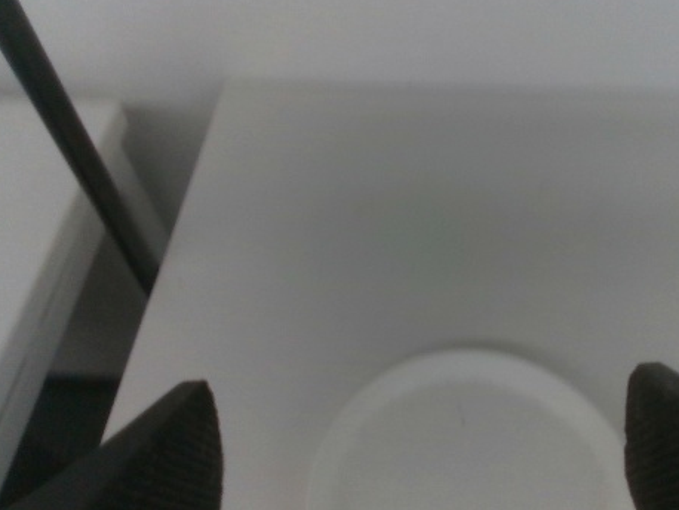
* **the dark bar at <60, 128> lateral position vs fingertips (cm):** left 20.1
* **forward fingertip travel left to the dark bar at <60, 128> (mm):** 283
